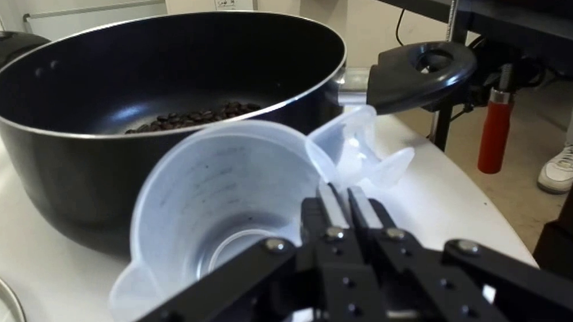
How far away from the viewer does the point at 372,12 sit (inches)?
72.8 in
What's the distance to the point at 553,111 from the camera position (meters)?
2.081 m
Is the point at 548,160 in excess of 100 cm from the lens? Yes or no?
yes
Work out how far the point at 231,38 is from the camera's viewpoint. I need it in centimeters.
39.1 cm
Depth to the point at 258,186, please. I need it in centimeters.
20.1 cm
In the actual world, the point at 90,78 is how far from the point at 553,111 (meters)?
2.239 m
